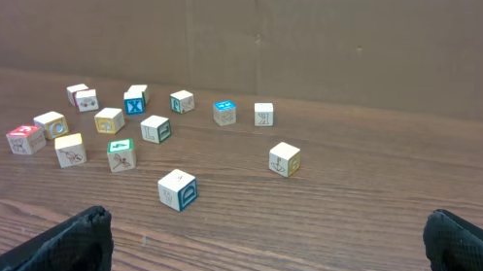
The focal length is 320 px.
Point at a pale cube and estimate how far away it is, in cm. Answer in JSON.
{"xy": [110, 117], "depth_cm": 48.4}
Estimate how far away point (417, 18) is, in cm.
53.8
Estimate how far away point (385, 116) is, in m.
0.58
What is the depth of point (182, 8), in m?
0.62
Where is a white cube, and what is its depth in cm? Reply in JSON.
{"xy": [283, 153], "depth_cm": 40.6}
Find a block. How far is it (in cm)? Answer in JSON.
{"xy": [177, 186], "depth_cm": 34.2}
